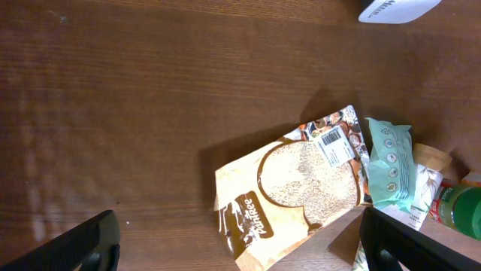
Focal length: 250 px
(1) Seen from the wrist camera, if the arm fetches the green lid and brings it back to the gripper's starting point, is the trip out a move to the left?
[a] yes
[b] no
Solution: b
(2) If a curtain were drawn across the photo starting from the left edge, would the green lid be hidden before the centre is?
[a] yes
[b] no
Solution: b
